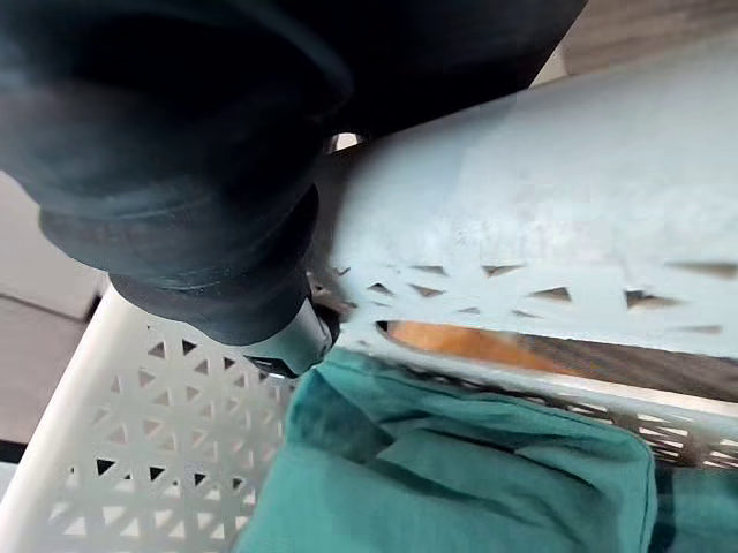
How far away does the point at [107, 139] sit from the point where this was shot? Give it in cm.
3.9 cm
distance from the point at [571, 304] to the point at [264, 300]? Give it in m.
0.059 m
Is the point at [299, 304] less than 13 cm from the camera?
yes
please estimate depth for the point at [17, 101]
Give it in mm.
36 mm
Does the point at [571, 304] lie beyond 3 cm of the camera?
yes
